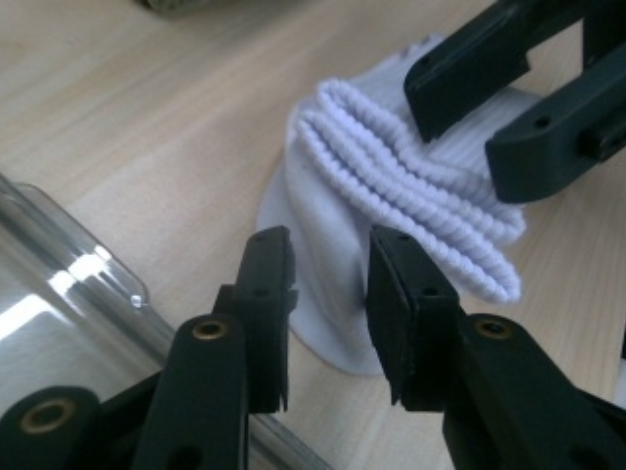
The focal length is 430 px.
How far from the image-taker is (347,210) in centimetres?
11.7

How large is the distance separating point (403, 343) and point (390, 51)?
0.167 metres

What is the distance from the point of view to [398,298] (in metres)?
0.075

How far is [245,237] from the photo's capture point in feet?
0.425

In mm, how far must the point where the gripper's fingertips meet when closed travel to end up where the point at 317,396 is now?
39

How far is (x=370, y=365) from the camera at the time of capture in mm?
130

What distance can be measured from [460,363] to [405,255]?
0.023m

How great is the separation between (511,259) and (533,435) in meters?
0.145

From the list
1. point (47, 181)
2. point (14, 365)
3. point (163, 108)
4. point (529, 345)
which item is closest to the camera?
point (529, 345)

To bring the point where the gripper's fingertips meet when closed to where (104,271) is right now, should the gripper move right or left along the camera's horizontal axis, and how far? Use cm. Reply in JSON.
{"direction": "left", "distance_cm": 5.7}

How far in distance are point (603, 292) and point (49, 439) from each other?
0.226 metres

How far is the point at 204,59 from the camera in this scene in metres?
0.150

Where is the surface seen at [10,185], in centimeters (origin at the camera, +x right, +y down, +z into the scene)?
(-7.8, -1.3, 10.4)

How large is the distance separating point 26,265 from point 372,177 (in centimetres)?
8.9

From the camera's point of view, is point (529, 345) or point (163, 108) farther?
point (163, 108)

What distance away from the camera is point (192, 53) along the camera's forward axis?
0.148 m

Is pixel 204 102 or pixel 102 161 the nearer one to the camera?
pixel 102 161

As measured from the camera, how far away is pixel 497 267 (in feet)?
0.372

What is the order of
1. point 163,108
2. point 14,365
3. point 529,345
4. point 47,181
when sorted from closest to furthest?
point 529,345 < point 14,365 < point 47,181 < point 163,108

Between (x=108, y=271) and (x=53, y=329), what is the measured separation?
0.061 ft

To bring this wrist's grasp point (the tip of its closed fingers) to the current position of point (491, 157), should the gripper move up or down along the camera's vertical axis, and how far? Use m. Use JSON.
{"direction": "up", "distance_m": 0.026}

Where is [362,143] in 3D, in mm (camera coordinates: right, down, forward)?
(13, -25, 117)

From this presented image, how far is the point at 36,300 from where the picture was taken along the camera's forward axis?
0.314 feet

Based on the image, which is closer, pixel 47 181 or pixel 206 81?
pixel 47 181

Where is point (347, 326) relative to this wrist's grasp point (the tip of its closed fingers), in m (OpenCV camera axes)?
(0.007, 0.019, 0.010)

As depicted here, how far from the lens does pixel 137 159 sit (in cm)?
12.3

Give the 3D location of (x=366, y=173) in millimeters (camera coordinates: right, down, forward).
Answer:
(14, -16, 114)
